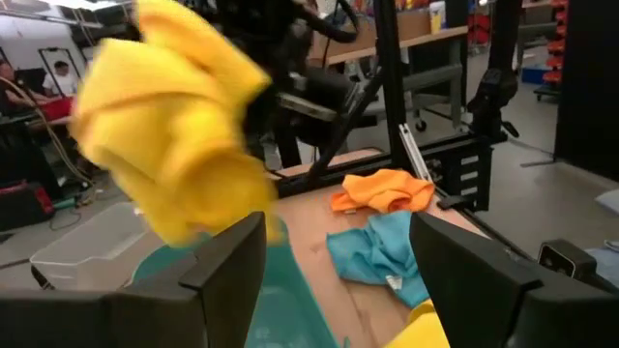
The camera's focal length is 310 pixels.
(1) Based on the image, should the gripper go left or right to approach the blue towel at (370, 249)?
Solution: Right.
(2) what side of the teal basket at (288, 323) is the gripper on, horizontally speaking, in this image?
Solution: Right.
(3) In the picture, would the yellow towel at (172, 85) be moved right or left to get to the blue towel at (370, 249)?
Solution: Right.
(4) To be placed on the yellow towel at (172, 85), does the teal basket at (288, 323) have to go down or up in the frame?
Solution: Up.
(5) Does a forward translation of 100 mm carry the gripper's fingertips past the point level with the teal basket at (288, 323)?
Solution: Nope.
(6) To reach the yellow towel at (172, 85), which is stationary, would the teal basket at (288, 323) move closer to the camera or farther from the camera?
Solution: Closer.
